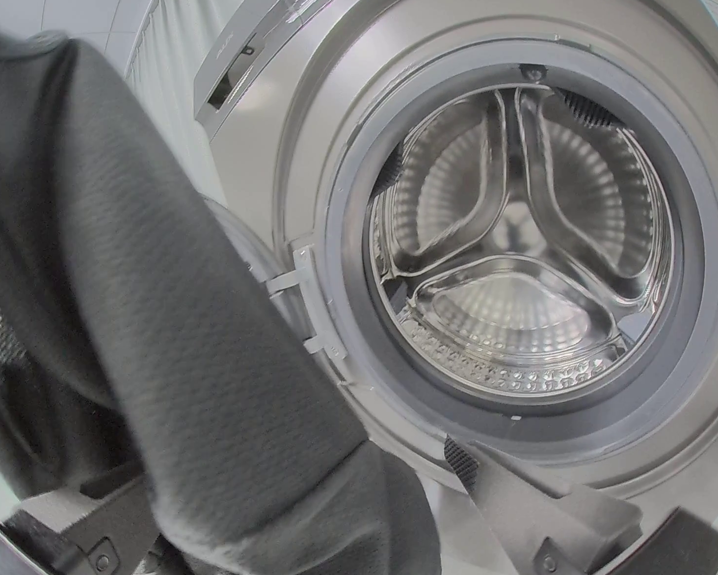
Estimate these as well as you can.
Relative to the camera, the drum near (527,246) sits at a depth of 0.39 meters.
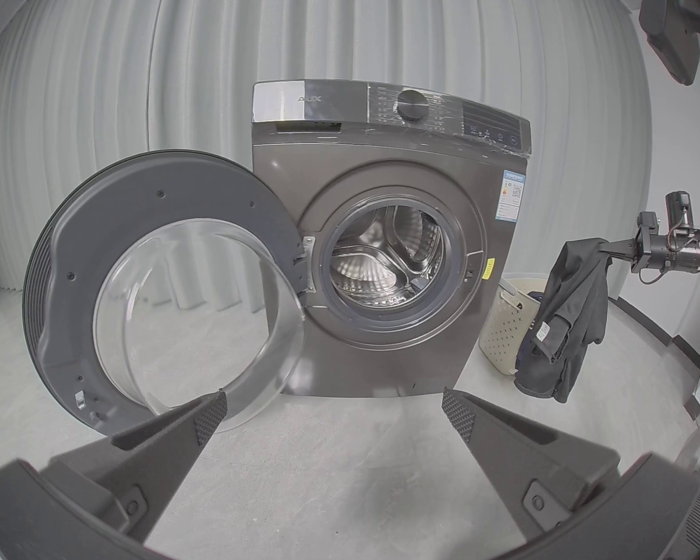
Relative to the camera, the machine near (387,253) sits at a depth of 0.81 meters.
